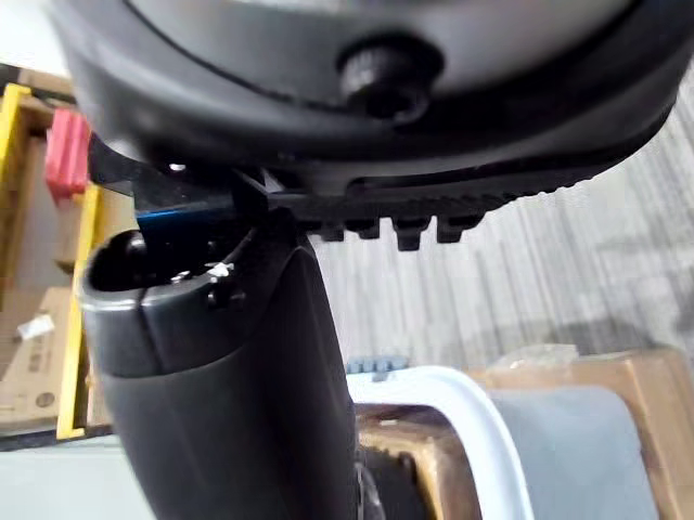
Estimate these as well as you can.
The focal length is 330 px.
Input: Depth of point 206,193 from the viewer?
Output: 2.4 inches
Input: closer one? point 273,350 / point 503,194
Output: point 273,350
Input: How far back from the lens is point 440,166?
Output: 2.5 inches
Input: So how far away from us is point 267,203 in this picture?
Output: 2.7 inches
Input: From the camera, how far is point 577,121?
Output: 2.2 inches
